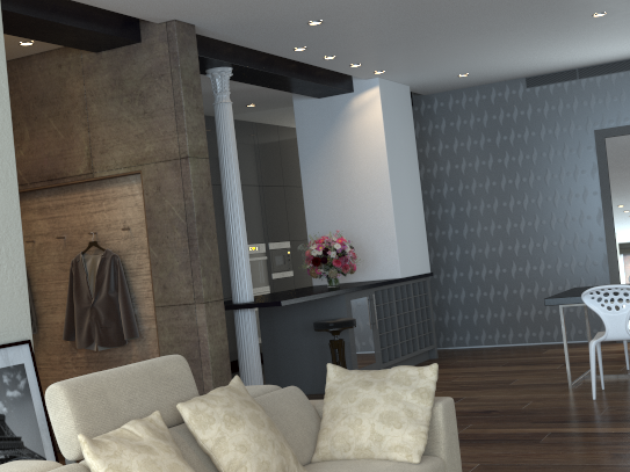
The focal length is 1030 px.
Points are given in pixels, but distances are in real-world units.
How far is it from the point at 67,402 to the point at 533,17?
244 inches

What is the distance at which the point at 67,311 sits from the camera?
7.54 meters

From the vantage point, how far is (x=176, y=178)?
23.2ft

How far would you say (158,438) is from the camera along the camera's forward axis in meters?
3.47

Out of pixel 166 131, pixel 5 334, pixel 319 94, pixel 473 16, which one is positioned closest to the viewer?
pixel 5 334

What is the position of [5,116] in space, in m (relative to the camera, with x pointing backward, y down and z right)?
(-5.38, -0.64, -1.66)

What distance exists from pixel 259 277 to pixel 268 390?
7.90 m

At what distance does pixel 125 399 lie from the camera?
363 cm

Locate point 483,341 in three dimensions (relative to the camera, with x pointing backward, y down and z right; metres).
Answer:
(-12.08, 1.21, 1.92)

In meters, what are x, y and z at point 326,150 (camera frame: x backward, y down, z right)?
(-10.84, -0.90, 0.12)

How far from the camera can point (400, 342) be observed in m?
10.5

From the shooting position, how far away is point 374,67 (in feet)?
32.7

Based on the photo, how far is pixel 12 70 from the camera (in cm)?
768

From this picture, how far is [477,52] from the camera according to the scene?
982 centimetres

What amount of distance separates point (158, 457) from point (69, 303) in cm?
440

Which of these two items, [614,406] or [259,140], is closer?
[614,406]

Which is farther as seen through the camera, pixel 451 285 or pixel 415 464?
pixel 451 285

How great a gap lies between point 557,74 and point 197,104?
570 cm

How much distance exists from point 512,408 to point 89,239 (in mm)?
3346

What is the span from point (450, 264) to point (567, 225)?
1406 millimetres

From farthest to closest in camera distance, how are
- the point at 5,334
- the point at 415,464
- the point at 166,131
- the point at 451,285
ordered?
the point at 451,285
the point at 166,131
the point at 5,334
the point at 415,464

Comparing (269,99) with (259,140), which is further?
(259,140)

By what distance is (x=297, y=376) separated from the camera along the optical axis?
9552 mm
